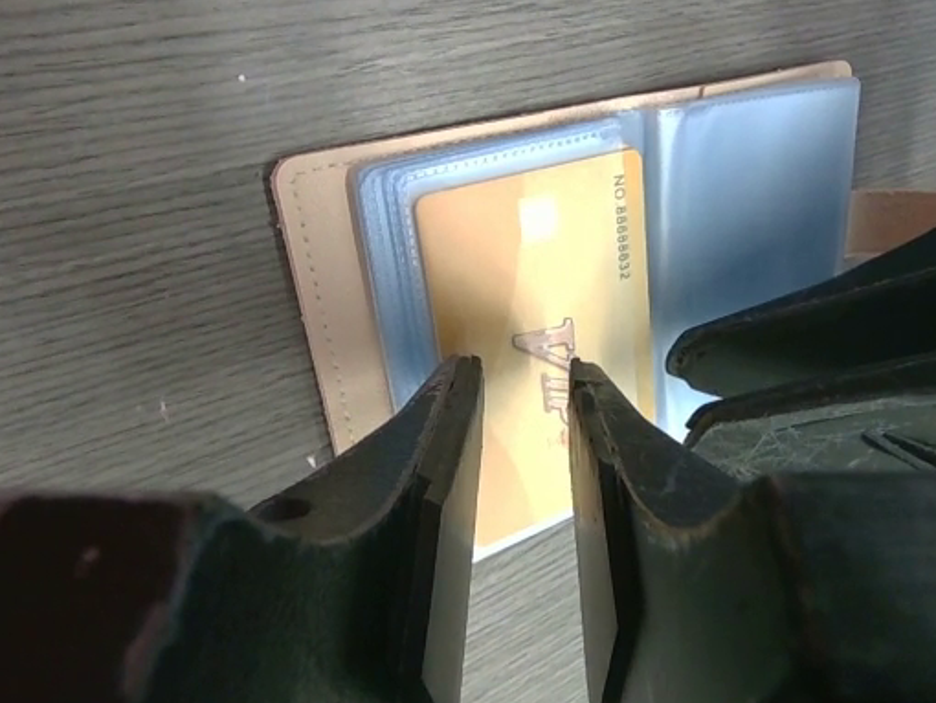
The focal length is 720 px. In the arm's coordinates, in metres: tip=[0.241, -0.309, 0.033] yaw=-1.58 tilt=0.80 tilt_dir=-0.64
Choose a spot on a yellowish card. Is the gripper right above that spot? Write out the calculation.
Yellowish card: at (533, 257)
Spot straight below the gripper: (494, 361)
Offset right in the picture ≈ 0.010 m
Offset up in the picture ≈ 0.022 m
Picture right, in the arm's axes = (cos(yaw), sin(yaw)) = (cos(-1.58), sin(-1.58)) = (-0.009, -1.000)
Picture up, in the arm's axes = (-sin(yaw), cos(yaw)) = (1.000, -0.009)
Move = offset right × picture right + offset up × picture up = 0.010 × (-0.009, -1.000) + 0.022 × (1.000, -0.009) = (0.022, -0.010) m
Target = tip + move = (0.241, -0.309) + (0.022, -0.010) = (0.263, -0.319) m
Distance to move = √(0.022² + (-0.010)²) = 0.024 m
Lined up (within 0.02 m)? 0.024 ≥ 0.02, so no
